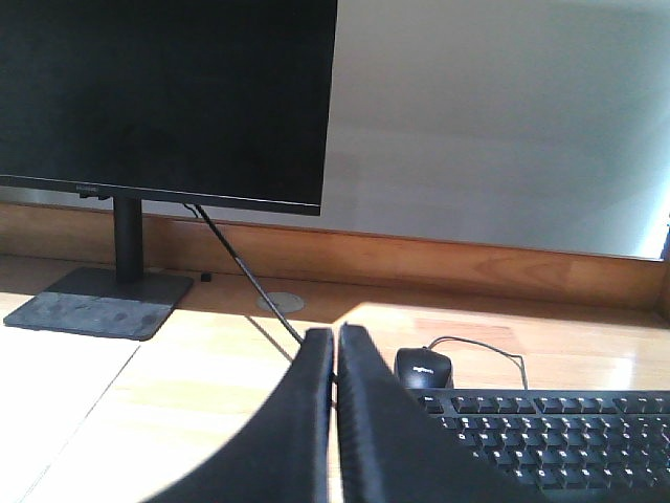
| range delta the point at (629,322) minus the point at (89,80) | 207 millimetres |
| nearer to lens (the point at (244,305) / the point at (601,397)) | The point at (601,397) |
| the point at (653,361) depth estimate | 673 millimetres |
